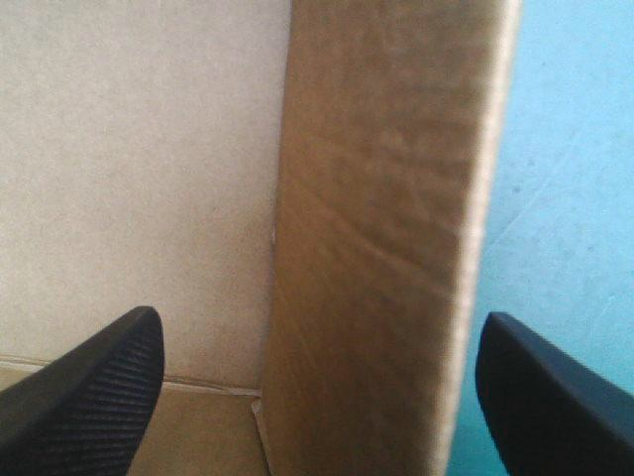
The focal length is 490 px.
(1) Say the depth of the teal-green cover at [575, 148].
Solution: 15.7 cm
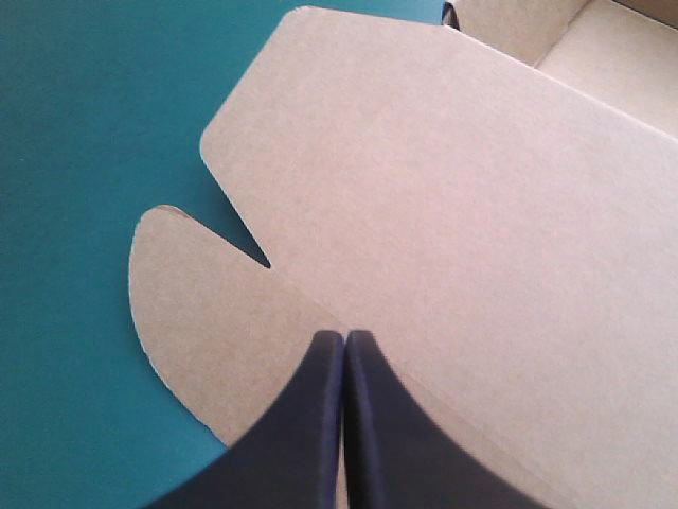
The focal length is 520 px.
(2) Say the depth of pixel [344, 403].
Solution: 9.9 cm
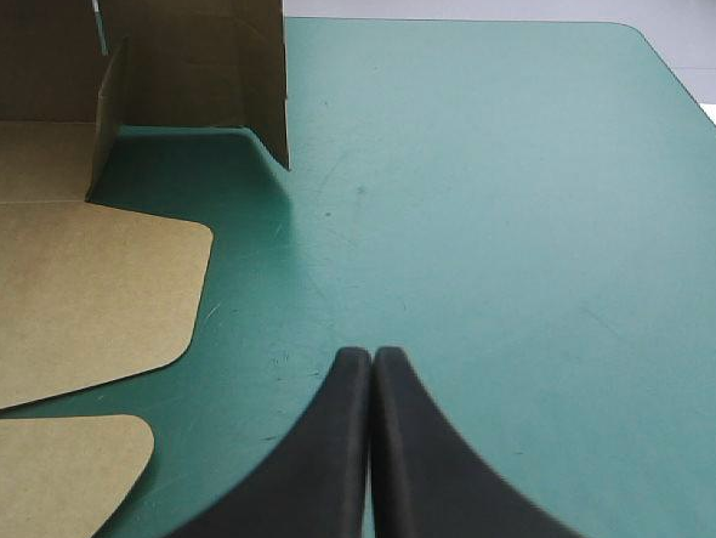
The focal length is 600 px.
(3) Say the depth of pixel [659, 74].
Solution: 61.1 cm
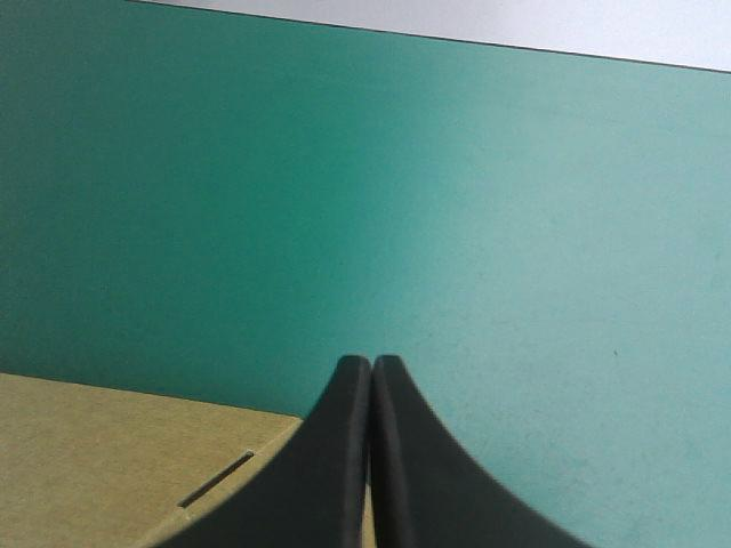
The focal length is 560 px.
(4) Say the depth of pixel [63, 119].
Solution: 48.0 cm
